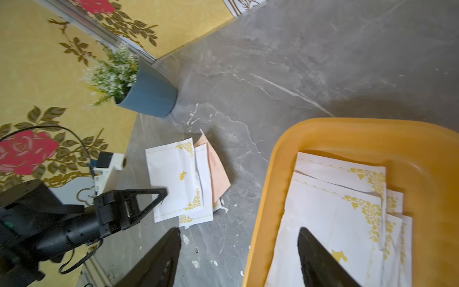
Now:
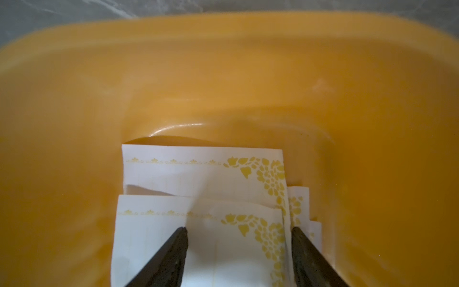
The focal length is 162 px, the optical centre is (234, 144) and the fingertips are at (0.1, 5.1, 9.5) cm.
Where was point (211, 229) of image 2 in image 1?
[335, 200]
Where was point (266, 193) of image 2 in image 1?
[373, 190]
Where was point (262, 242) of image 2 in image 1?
[366, 214]
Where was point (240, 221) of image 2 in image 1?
[353, 200]
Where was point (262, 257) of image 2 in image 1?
[364, 222]
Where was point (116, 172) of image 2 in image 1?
[293, 162]
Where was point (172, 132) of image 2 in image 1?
[324, 150]
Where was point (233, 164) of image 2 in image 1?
[353, 171]
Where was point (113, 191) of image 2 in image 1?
[291, 169]
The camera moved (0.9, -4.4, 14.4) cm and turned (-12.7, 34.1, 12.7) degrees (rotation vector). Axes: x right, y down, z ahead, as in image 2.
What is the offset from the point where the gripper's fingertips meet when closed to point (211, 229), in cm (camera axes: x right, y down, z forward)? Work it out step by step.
Match in image 1: (335, 200)
Lens distortion: small
With the camera's turn undone = (335, 200) rotated by (12.7, -34.1, -12.7) degrees = (231, 147)
Shift in y = 147 − 229 = -82 px
Pixels from centre = 147 − 144 = 3 px
Depth = (focal length × move down − pixels from centre × move ahead) / shift = (162 × (-4.4) − 3 × 14.4) / (-82) = (-712.8 − 43.2) / (-82) = -756 / (-82) = 9.2 cm
Right of the camera ≈ -1.3 cm
Down from the camera ≈ 4.5 cm
From the fingertips = (right, down, depth) − fingertips = (-1.3, 4.5, 9.2) − (0.1, 5.1, 9.5) = (-1.4, -0.6, -0.3) cm
Would the fingertips close on that exact spot? yes
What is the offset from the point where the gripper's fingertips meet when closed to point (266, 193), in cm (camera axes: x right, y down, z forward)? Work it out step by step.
Match in image 1: (373, 190)
Lens distortion: small
With the camera's turn undone = (373, 190) rotated by (12.7, -34.1, -12.7) degrees = (253, 132)
Shift in y = 132 − 193 = -61 px
Pixels from centre = 132 − 144 = -12 px
Depth = (focal length × move down − pixels from centre × move ahead) / shift = (162 × (-4.4) − (-12) × 14.4) / (-61) = (-712.8 − (-172.8)) / (-61) = -540 / (-61) = 8.9 cm
Right of the camera ≈ 1.7 cm
Down from the camera ≈ 2.5 cm
From the fingertips = (right, down, depth) − fingertips = (1.7, 2.5, 8.9) − (0.1, 5.1, 9.5) = (1.6, -2.6, -0.6) cm
Would the fingertips close on that exact spot? no
